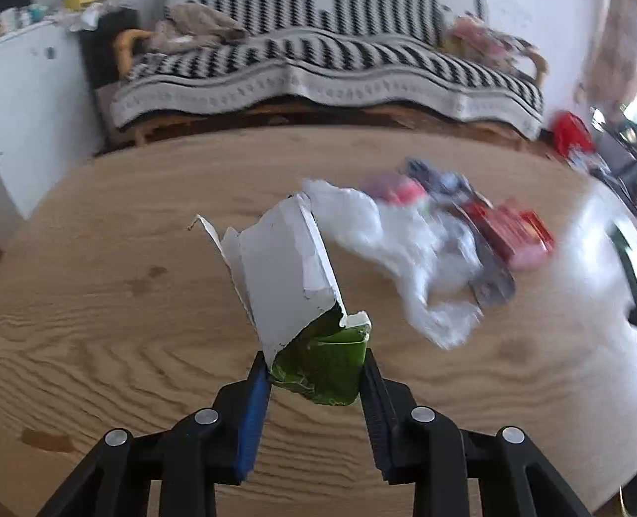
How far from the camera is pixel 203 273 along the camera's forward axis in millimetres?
248

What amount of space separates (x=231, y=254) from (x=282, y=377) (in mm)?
55

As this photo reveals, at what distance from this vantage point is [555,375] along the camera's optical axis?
18.9 cm

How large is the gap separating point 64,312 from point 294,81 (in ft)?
2.915

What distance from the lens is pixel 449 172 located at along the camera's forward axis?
0.377m

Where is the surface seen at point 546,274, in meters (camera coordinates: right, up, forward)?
(0.247, -0.012, 0.264)

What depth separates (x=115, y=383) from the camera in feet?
0.580

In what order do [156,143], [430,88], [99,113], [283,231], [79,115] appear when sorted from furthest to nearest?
[99,113], [79,115], [430,88], [156,143], [283,231]

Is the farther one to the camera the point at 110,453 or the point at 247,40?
the point at 247,40

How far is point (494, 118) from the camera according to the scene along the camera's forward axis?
943 mm

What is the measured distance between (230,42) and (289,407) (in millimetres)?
1178

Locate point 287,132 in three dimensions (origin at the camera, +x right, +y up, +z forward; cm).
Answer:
(-4.5, 18.7, 42.7)

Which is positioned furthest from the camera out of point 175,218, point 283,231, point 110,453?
point 175,218

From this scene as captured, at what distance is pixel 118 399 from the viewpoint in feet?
0.553

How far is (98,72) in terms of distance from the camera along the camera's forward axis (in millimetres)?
1042

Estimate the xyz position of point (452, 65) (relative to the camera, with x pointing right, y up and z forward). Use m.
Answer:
(0.479, 0.703, 0.865)

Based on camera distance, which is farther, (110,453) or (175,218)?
(175,218)

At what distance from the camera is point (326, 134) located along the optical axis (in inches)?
16.77

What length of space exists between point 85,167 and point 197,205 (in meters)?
0.290

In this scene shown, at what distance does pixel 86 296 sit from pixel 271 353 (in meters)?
0.237

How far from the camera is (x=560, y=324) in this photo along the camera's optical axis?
22.3cm

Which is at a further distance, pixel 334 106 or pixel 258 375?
pixel 334 106

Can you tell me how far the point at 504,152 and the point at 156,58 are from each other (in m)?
1.116
